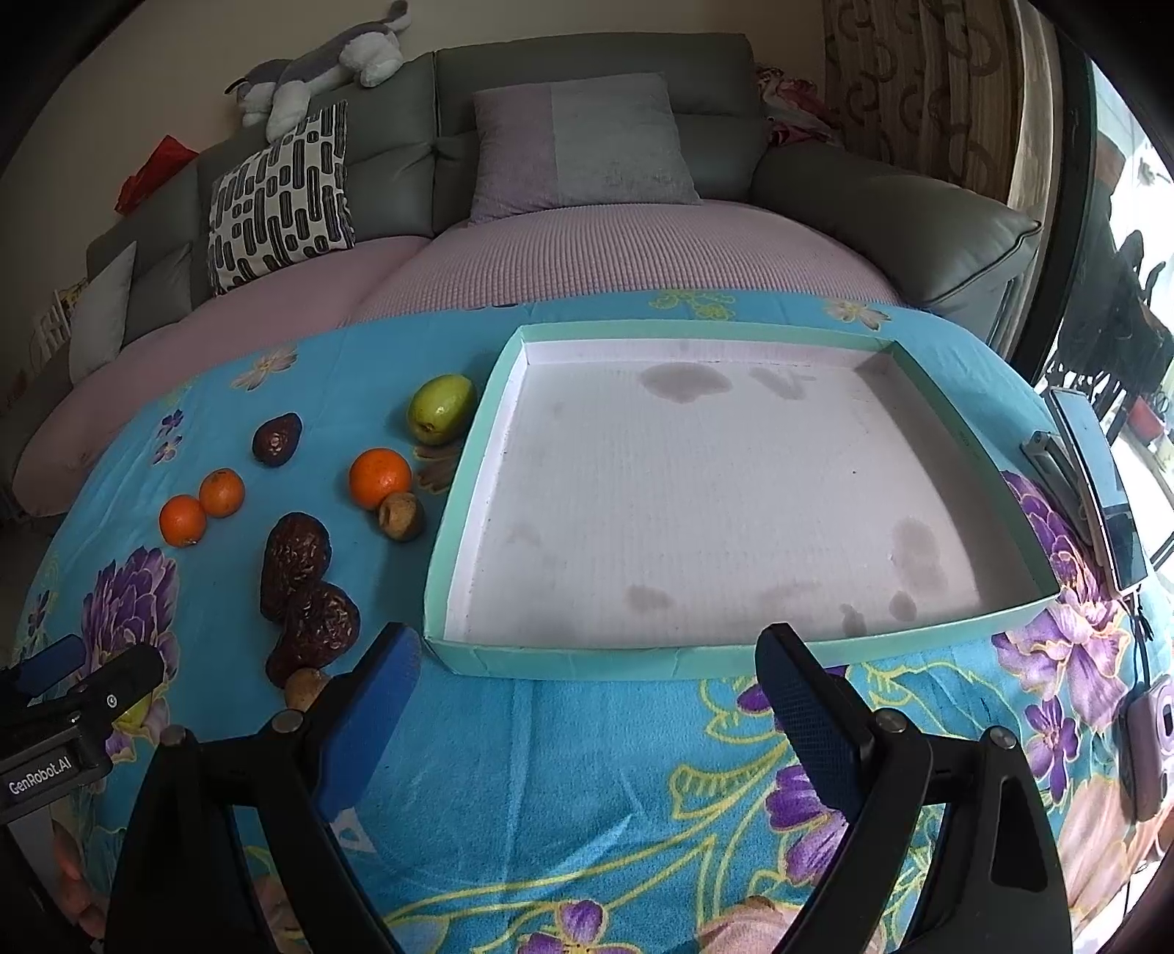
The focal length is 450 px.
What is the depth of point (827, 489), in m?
0.214
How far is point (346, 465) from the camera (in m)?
0.260
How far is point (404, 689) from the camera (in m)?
0.097
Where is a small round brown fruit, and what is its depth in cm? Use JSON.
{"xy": [401, 514], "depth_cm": 20.7}
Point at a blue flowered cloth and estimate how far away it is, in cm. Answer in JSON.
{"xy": [523, 816], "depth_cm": 12.8}
